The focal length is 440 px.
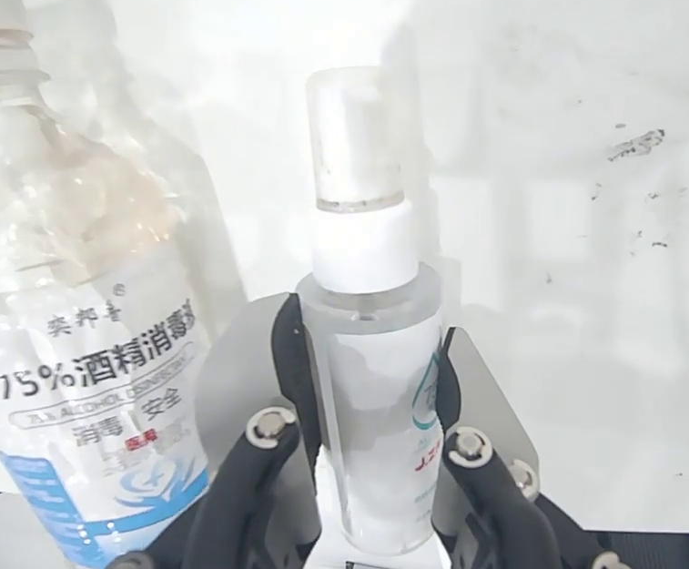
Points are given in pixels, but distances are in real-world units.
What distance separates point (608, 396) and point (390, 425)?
75mm

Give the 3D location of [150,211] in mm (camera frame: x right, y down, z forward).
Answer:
(-53, -20, 125)

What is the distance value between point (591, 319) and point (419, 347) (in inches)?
2.22

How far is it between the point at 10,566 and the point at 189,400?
2.280 meters

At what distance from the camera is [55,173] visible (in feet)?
0.372

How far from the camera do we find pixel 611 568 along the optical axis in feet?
0.209

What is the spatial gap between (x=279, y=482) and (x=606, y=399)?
0.365 feet

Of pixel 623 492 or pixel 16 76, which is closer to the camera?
pixel 16 76

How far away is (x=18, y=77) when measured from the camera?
10.8 cm

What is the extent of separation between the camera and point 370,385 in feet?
0.374

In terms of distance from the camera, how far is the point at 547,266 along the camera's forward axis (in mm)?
121

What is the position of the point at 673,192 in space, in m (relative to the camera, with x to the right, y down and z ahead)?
(0.083, -0.024, 0.106)

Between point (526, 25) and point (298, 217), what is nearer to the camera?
point (526, 25)

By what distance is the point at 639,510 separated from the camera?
14.9cm

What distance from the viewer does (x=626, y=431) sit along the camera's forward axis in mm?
137

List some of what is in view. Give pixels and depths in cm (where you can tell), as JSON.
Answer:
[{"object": "larger clear bottle", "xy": [46, 309]}, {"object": "small clear spray bottle", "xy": [374, 295]}, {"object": "white table", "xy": [629, 127], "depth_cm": 10.3}]

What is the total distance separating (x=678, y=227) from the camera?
10.8 centimetres
